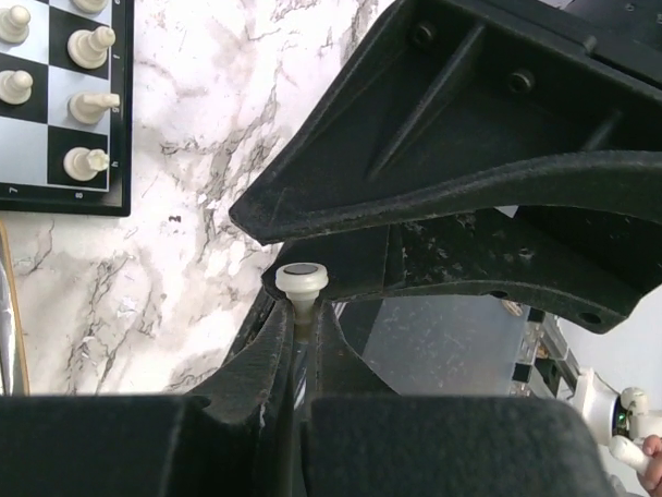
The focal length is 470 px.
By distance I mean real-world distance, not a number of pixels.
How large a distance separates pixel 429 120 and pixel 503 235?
0.061 meters

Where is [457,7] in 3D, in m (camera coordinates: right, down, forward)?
(0.032, -0.061, 0.119)

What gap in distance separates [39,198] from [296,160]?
190mm

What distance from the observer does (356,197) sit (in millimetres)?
118

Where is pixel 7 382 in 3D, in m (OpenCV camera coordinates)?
(-0.173, 0.071, 0.247)

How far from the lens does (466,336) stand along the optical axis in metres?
0.642

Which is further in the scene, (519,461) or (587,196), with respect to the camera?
(587,196)

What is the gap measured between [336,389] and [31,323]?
9.65 inches

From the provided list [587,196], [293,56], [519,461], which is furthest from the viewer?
[293,56]

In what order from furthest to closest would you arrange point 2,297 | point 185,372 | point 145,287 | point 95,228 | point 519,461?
point 185,372 > point 145,287 > point 95,228 > point 2,297 > point 519,461

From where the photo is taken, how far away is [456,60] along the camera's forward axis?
0.118m

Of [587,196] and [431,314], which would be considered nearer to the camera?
[587,196]

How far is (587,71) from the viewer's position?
10.9cm

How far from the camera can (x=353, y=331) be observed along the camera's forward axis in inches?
18.20

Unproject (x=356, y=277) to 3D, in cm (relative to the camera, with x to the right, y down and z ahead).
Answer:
(0.9, 1.0, 16.0)

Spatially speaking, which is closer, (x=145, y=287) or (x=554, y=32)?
(x=554, y=32)

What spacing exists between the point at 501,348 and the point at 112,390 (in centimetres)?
59.9

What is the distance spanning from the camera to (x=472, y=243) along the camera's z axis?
0.536 feet

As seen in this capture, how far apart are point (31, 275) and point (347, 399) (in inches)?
10.99

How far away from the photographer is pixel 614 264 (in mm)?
154

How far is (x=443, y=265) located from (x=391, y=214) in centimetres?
5.3

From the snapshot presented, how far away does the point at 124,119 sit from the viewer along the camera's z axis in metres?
0.279

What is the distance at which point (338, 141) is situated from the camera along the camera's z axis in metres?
0.126
